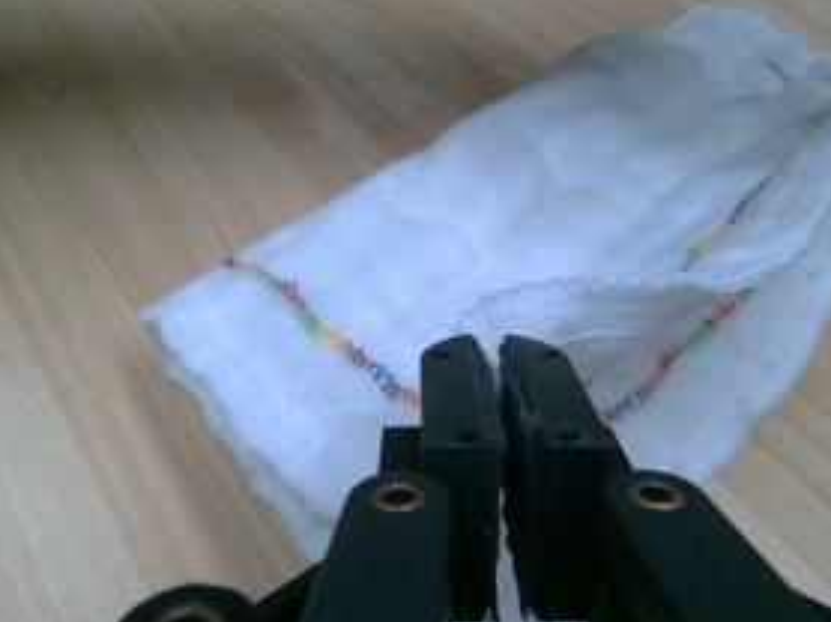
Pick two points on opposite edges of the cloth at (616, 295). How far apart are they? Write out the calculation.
True span ≈ 13.8 cm
Edge pixels: (501, 103), (719, 467)
Span in the image = √((719 - 501)² + (467 - 103)²) = 424 px
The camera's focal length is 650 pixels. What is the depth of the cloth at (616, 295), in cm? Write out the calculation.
Depth = focal length × true span / span in the image = 650 × 13.8 / 424 = 21.2 cm
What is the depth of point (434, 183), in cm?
20.6
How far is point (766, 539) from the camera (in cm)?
16.9
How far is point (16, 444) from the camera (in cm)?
15.5
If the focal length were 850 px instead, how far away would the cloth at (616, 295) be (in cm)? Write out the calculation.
Depth = focal length × true span / span in the image = 850 × 13.8 / 424 = 27.7 cm
